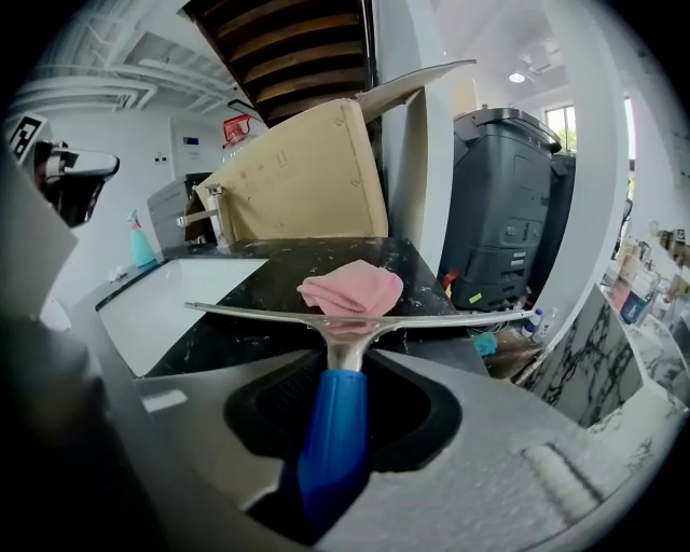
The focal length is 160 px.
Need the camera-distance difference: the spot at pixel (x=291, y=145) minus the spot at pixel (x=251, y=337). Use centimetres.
About 14.3 cm

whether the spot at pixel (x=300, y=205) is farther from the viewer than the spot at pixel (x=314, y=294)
Yes

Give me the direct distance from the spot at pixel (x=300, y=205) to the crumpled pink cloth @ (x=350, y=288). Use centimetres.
About 28.2 cm

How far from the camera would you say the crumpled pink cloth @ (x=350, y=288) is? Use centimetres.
About 16.3 cm

